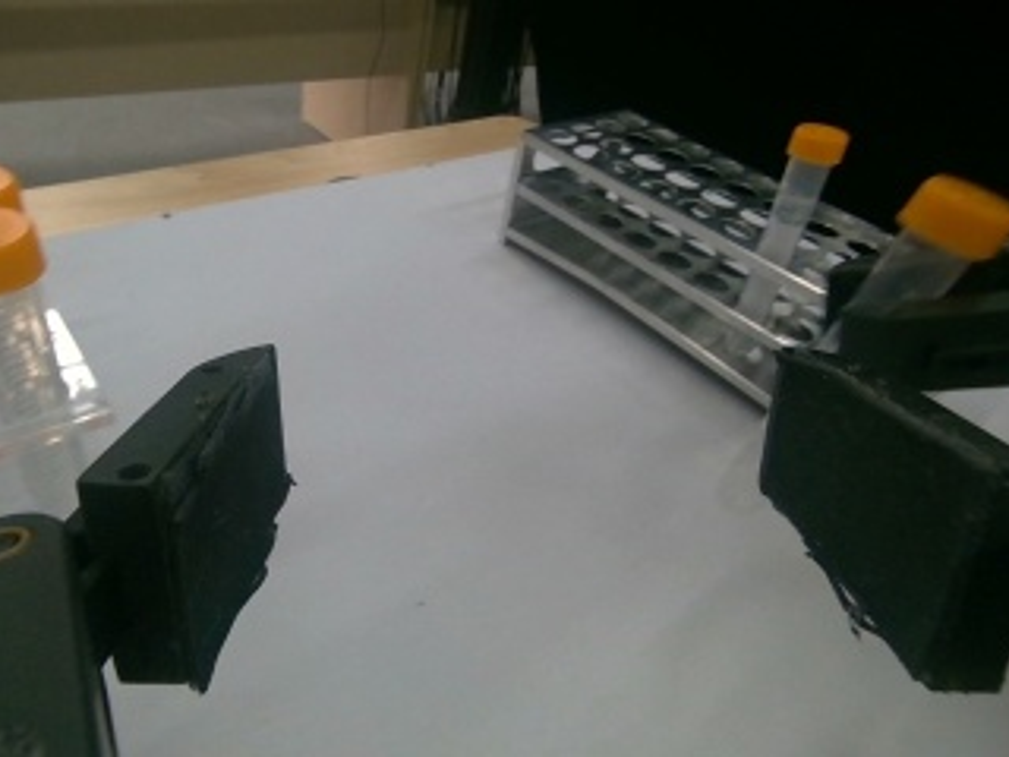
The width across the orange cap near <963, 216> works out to 0.8 inches.
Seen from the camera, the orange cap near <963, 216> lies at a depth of 5.9 inches.
